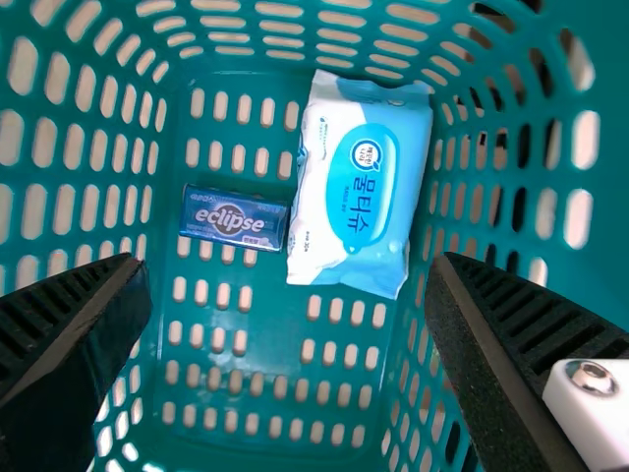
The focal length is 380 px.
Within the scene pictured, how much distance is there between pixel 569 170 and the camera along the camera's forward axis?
0.504ft

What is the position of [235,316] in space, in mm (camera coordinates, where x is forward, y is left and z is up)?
(314, 65, -70)

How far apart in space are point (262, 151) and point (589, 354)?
25.7 centimetres

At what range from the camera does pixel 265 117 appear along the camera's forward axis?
0.958ft

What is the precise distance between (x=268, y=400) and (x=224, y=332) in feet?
0.230

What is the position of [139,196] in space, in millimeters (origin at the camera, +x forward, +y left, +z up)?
(258, 119, 23)

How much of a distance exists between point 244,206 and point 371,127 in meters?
0.105

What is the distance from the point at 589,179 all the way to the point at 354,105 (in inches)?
5.66

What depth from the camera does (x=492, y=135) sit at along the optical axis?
8.12 inches

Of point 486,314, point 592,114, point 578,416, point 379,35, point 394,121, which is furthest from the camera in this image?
point 394,121

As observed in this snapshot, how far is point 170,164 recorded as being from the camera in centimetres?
29.2

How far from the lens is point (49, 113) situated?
17.5 centimetres

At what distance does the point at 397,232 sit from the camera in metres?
0.254

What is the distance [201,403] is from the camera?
32.4 centimetres

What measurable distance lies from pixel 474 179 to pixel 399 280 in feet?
0.289

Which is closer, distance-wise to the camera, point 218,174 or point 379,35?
point 379,35

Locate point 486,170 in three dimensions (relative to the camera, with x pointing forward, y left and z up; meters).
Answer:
(0.210, -0.095, 0.033)

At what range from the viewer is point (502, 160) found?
0.197 metres

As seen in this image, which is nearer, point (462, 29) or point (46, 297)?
point (46, 297)

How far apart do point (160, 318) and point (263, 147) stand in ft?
0.532

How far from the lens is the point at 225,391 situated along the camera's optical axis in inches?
12.69

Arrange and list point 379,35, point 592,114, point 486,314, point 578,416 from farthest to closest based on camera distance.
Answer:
point 379,35 → point 592,114 → point 486,314 → point 578,416

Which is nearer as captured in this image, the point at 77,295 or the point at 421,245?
the point at 77,295
